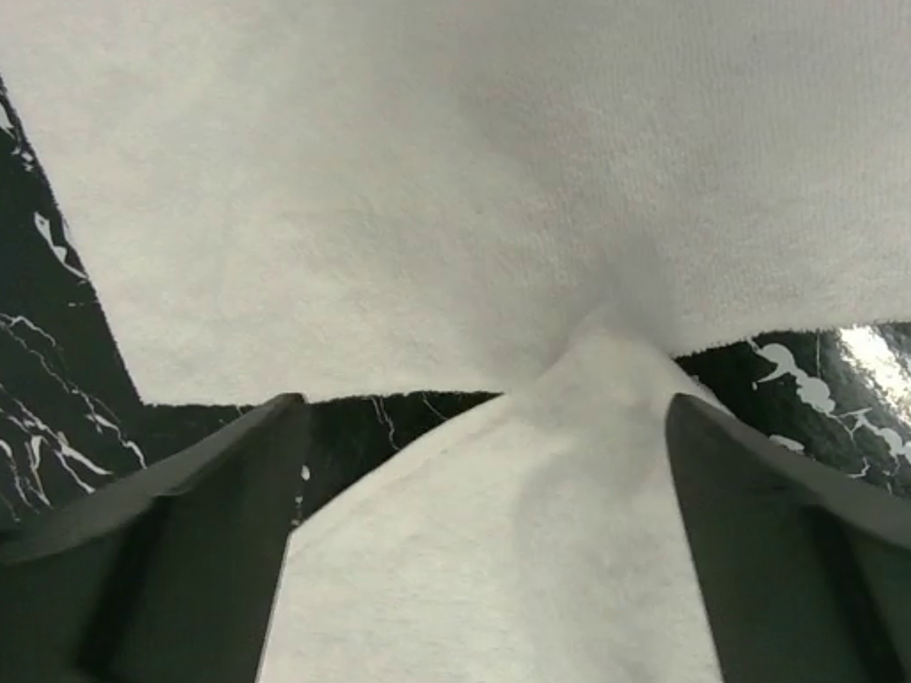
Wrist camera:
How should I move, left or right, to get my gripper in line with the cloth at x=363, y=137? Answer in a sentence.
Relative to the end effector, the cloth at x=363, y=137 falls on the left.
Ignoring left-right and up-down, how far ahead of the fingers along the gripper's pointing direction is the cloth at x=363, y=137? Answer in a sentence.
For the fingertips to be even with the cloth at x=363, y=137, the arm must advance 9.0 cm.
